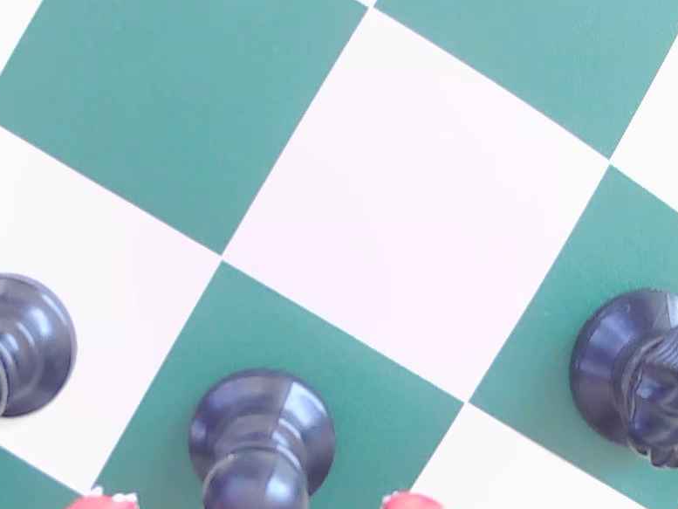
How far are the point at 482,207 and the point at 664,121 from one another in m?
0.028

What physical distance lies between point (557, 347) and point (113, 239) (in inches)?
2.33

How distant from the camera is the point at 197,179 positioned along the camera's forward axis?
5.29 inches

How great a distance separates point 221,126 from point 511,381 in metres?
0.050

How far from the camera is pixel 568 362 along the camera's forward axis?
0.459 ft

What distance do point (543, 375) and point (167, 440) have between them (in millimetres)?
50

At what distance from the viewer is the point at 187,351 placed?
0.137 m

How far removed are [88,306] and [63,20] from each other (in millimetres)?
37

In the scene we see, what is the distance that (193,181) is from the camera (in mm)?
134

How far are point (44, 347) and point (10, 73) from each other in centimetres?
3.5

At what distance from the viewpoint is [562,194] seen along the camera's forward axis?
0.137m

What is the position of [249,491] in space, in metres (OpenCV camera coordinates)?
(-0.009, 0.025, 0.110)

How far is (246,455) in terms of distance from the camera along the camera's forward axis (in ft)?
0.371

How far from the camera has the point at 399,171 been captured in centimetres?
13.6

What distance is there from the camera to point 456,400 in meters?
0.140

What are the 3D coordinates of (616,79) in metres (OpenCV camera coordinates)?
(0.037, -0.023, 0.136)

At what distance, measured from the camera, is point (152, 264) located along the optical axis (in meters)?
0.135

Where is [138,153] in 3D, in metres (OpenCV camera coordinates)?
(-0.025, -0.013, 0.133)
